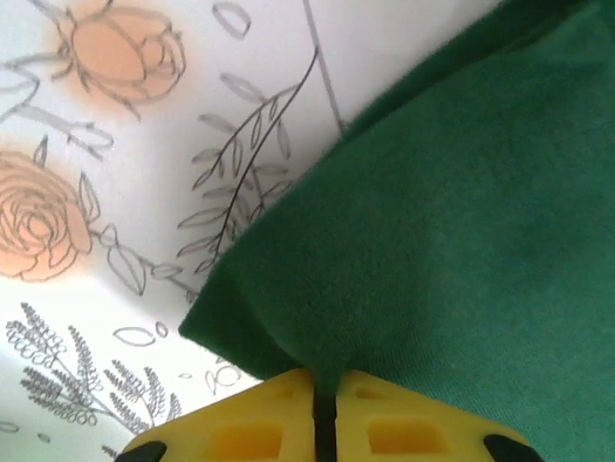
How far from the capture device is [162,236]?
95 millimetres

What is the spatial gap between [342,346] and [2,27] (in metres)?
0.087

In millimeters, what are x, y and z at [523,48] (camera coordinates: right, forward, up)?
(41, 84, 34)

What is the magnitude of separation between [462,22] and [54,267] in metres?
0.095

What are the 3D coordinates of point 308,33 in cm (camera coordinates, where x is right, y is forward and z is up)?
(0.0, 8.3, 3.6)

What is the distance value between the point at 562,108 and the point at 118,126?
0.283 feet

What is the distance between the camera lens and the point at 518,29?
85 millimetres

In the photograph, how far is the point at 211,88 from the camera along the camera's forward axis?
8.5 centimetres

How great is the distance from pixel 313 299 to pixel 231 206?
1.01 inches

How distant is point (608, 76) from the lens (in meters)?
0.087

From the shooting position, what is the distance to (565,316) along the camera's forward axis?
0.343ft

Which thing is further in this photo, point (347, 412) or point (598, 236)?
point (598, 236)

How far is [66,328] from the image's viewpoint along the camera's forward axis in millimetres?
101

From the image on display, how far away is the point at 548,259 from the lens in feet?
0.326

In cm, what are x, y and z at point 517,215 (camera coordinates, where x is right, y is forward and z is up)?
(4.4, 9.5, 0.3)

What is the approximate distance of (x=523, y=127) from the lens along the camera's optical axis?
0.089 metres

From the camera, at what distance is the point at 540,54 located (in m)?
0.084

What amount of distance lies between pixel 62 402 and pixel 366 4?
0.110m

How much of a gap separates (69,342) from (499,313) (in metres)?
0.097

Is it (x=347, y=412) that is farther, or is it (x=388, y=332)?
(x=388, y=332)
